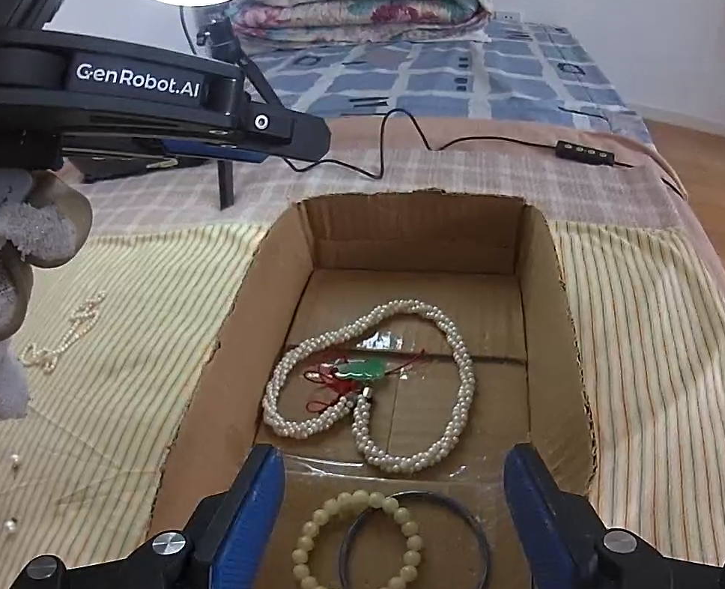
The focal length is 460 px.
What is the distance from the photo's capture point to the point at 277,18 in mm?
1017

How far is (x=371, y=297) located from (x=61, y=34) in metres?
0.260

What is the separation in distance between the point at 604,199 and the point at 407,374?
0.920 ft

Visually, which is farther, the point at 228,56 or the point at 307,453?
the point at 228,56

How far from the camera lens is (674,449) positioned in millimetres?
207

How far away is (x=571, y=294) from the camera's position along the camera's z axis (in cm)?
30.2

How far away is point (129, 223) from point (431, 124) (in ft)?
1.239

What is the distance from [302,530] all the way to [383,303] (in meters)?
0.159

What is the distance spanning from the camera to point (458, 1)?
939 mm

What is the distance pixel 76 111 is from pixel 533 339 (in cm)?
24.7

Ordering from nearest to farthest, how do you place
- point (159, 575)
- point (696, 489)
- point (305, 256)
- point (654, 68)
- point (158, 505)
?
point (159, 575), point (158, 505), point (696, 489), point (305, 256), point (654, 68)

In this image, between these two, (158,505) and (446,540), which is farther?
(446,540)

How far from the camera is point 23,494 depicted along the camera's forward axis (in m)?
0.230

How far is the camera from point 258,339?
0.865 feet

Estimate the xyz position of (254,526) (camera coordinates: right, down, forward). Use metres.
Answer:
(-0.024, 0.050, 0.090)

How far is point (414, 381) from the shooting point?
262mm

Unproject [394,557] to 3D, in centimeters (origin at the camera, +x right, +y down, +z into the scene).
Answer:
(1.3, 12.0, 18.6)

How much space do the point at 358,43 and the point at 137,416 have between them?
1.057 meters

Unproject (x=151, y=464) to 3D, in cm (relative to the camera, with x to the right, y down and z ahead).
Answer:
(-12.9, 10.0, 24.4)

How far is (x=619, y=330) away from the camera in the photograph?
0.274 meters

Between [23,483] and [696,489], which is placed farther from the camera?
[23,483]

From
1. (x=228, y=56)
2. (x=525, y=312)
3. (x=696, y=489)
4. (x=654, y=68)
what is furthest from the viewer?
(x=654, y=68)

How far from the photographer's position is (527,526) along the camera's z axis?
0.087m
